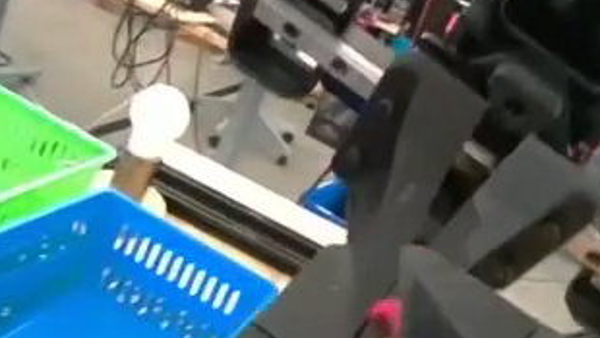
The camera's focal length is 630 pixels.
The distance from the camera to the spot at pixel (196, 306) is 32.7 centimetres.
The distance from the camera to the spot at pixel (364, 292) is 15.3 centimetres.
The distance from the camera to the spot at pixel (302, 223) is 81.7 centimetres.
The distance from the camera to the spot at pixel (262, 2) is 20.8 centimetres.
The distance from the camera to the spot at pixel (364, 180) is 18.7 centimetres.
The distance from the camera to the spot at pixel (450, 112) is 17.5 centimetres.
